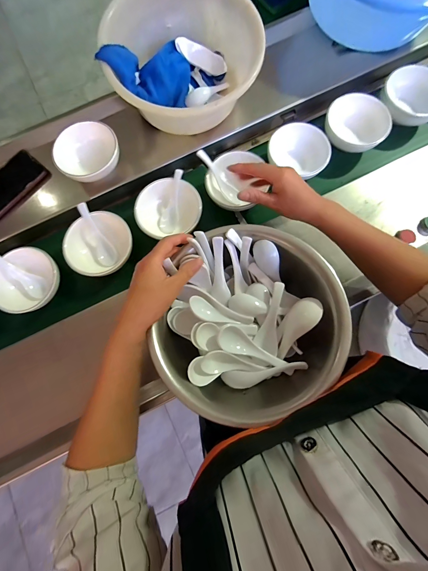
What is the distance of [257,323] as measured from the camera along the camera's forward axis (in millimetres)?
392

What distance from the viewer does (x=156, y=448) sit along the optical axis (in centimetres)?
122.3

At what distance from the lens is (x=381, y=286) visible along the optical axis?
384 mm

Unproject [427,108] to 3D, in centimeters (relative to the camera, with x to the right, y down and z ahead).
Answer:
(41.4, -34.6, 51.3)

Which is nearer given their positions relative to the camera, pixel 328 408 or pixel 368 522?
pixel 368 522

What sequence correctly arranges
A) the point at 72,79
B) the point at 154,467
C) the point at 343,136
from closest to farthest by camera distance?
the point at 343,136, the point at 154,467, the point at 72,79

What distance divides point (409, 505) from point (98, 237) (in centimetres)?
50.4

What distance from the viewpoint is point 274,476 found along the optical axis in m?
0.218

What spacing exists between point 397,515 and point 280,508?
0.072 metres

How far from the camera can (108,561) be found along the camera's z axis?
0.210 meters

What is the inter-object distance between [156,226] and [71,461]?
372mm

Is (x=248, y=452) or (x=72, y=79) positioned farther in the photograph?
(x=72, y=79)

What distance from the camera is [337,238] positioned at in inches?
14.90

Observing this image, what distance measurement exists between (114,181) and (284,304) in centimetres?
41.6

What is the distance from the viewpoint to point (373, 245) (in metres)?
0.357

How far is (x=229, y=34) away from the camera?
472 millimetres

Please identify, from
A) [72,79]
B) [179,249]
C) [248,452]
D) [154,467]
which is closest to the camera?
[248,452]

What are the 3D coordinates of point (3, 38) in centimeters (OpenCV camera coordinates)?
(-142.1, -167.0, 167.3)

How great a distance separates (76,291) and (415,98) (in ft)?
2.598

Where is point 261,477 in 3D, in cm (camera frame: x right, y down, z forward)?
(3.9, 15.7, 22.1)

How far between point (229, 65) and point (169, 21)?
5.20 inches

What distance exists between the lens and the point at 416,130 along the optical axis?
0.540 m

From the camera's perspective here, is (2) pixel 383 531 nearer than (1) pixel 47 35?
Yes
